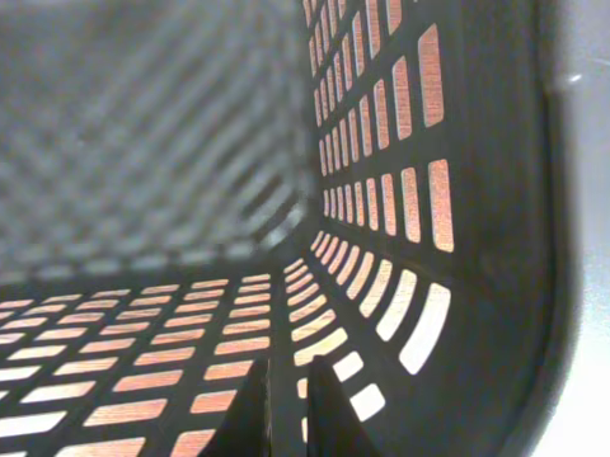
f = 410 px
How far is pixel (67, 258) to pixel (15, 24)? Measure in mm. Roughly 181 mm in a straight line.
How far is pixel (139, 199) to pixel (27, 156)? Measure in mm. Roughly 92 mm in a straight line.
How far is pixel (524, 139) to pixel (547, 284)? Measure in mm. Roughly 27 mm in a straight line.
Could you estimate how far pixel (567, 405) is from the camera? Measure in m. Looks like 0.072 m.
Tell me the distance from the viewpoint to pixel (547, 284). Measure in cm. Around 7.4 cm.
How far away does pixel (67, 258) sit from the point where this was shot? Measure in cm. I'd say 31.6 cm.
